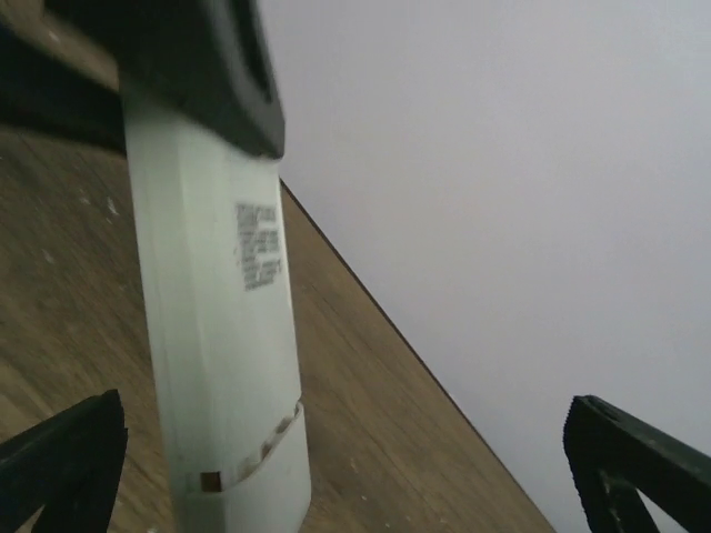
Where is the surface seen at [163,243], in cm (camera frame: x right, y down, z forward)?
(-3.5, -0.4, 7.9)

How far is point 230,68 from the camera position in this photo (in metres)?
0.07

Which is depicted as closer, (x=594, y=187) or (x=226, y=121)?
(x=226, y=121)

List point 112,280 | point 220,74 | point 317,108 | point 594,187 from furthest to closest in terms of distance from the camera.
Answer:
point 317,108, point 594,187, point 112,280, point 220,74

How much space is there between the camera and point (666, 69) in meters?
0.42

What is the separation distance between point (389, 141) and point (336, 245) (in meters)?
0.16

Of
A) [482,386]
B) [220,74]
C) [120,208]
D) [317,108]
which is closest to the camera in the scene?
[220,74]

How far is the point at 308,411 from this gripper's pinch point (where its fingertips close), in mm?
301

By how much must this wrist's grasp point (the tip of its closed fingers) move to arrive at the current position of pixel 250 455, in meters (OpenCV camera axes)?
(-0.023, 0.005, -0.006)

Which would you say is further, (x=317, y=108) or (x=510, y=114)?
(x=317, y=108)

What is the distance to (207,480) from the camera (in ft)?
0.27

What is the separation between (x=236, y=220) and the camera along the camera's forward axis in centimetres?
9.1

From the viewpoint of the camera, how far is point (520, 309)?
549 millimetres

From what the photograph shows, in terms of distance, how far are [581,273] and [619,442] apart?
1.611 ft

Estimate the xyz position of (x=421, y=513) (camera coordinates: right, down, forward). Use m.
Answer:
(0.067, 0.241, 0.420)

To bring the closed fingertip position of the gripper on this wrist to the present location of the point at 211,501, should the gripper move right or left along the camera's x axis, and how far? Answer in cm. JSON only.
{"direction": "left", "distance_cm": 2.9}

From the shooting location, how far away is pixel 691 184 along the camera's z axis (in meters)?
0.45

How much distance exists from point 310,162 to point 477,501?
0.46 m

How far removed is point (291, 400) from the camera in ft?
0.37

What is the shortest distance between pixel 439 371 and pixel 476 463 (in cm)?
12.7

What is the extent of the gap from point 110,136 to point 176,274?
0.03 meters

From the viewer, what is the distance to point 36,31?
0.37 metres

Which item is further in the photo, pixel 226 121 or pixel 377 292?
pixel 377 292

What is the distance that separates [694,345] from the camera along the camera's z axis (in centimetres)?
49.8

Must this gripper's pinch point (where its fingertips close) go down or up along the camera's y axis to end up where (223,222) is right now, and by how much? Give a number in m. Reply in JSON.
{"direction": "up", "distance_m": 0.043}

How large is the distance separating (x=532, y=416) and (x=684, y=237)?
0.29m

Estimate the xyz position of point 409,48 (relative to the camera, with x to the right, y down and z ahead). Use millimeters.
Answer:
(63, -245, 484)
